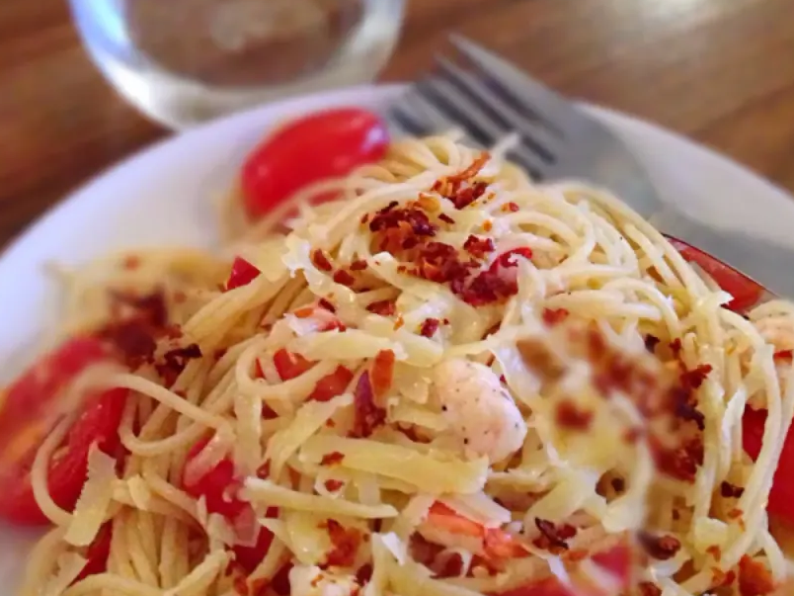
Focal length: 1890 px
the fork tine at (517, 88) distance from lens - 0.477 metres
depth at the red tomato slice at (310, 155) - 0.446 metres
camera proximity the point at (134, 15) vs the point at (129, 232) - the point at (129, 232)
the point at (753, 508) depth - 0.294 metres
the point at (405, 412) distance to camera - 0.294 metres
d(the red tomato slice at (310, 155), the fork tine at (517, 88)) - 0.062 metres
